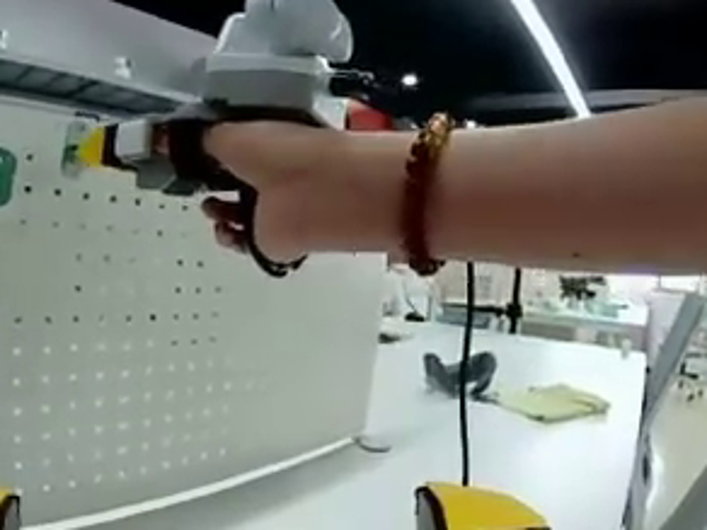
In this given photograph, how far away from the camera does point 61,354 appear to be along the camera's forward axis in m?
0.364

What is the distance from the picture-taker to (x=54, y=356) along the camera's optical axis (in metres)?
0.359

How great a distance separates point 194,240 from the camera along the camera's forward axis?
471 mm

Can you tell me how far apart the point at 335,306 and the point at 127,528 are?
378 mm

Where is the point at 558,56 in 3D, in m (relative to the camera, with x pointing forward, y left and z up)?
(3.491, -1.662, 1.524)

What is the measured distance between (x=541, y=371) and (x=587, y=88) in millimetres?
4564

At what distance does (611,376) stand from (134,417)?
1.372m

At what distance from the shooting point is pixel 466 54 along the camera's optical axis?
4.446m

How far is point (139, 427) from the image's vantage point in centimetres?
43.5

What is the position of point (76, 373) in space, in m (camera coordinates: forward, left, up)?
(0.377, 0.228, -0.095)

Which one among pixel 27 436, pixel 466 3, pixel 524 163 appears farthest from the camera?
pixel 466 3

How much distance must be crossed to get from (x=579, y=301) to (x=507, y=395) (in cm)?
331.4

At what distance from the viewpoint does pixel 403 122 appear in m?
5.564

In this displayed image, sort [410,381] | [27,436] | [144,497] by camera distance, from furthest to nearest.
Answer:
[410,381], [144,497], [27,436]

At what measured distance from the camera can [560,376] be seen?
1332mm

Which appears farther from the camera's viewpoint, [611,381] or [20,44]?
[20,44]

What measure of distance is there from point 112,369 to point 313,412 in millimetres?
316

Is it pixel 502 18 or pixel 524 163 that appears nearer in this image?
pixel 524 163

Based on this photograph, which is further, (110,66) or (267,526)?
(110,66)

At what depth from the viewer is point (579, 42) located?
4003mm

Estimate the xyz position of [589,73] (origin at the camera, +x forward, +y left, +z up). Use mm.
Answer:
(4599, -2535, 1854)

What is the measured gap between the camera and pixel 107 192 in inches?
15.29

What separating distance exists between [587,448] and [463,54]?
14.251 ft
